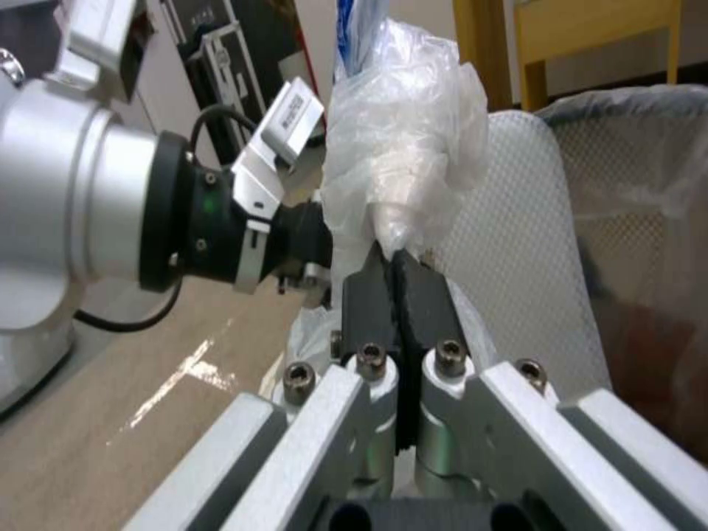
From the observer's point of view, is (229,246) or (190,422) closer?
(229,246)

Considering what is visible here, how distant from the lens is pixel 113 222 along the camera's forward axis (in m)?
0.173

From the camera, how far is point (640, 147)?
19.8cm

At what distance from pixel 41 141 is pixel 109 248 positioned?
4.3 centimetres

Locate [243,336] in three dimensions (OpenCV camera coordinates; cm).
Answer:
(-33.1, 15.2, 107.3)

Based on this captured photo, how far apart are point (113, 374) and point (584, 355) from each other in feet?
4.564

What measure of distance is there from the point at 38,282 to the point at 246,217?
0.327 ft

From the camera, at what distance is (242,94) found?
2388 millimetres

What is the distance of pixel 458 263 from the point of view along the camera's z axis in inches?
9.56

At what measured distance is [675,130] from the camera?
18.5 cm

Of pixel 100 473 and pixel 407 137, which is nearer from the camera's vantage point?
pixel 407 137

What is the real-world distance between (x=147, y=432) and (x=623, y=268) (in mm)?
1024

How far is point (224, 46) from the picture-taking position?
7.572ft

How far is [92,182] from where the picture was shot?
0.167m

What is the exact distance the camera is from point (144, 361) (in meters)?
1.194

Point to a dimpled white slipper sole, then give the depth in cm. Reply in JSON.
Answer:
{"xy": [517, 243], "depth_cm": 23.6}

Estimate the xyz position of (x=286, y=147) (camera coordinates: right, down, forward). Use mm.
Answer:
(-42, -57, 225)

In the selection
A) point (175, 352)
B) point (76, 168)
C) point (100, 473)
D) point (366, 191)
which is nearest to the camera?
point (366, 191)
